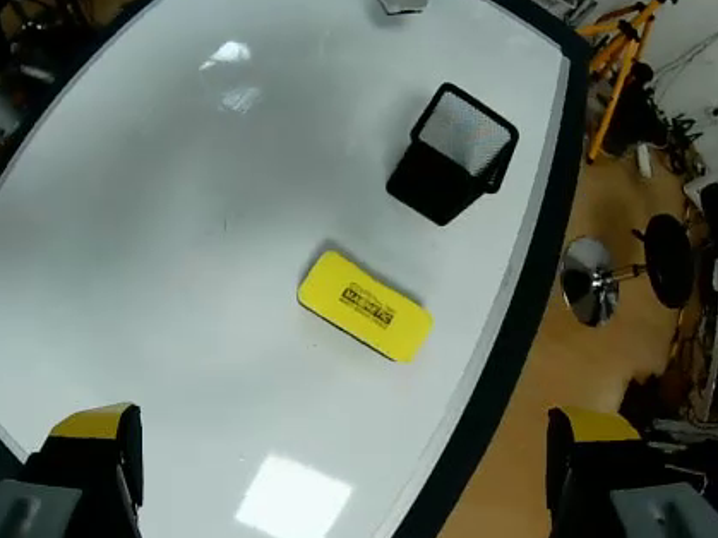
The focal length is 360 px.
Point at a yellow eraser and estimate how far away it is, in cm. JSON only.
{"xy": [338, 290], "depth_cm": 29.0}
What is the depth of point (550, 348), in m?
1.179
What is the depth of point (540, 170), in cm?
38.3
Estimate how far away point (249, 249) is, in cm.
31.6
